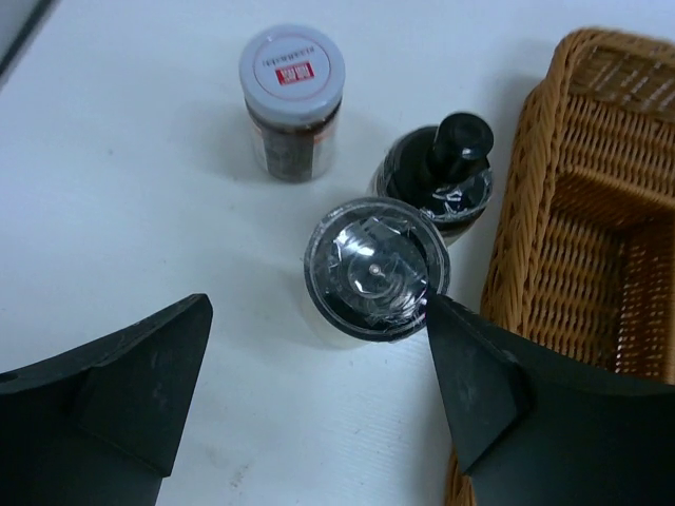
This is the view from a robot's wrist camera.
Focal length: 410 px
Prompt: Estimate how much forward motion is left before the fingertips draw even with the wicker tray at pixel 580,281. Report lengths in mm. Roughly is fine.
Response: The wicker tray lies ahead of the gripper tips, along the gripper axis, by 101 millimetres.

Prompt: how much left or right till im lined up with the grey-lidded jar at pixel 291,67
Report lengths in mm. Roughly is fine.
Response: The side offset from the fingertips to the grey-lidded jar at pixel 291,67 works out to 17 millimetres to the left.

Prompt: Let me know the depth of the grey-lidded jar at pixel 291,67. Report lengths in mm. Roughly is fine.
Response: The distance between the camera and the grey-lidded jar at pixel 291,67 comes out to 235 millimetres.

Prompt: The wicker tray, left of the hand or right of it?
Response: To reach the wicker tray, the hand has to go right.

